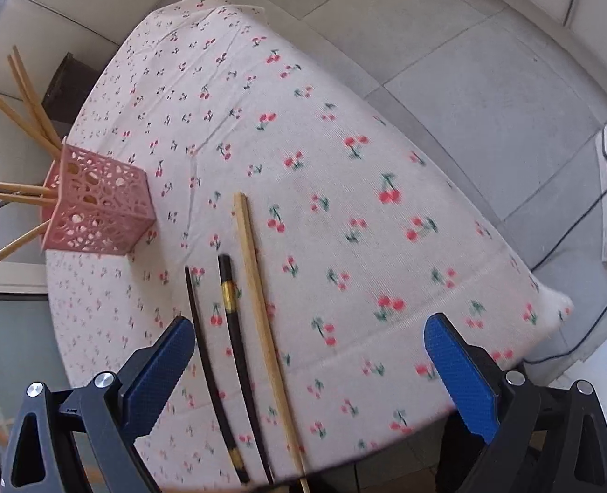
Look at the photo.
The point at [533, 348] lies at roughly 11.9 centimetres from the camera.
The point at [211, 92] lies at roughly 23.0 centimetres from the camera.
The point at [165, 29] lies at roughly 28.2 centimetres from the camera.
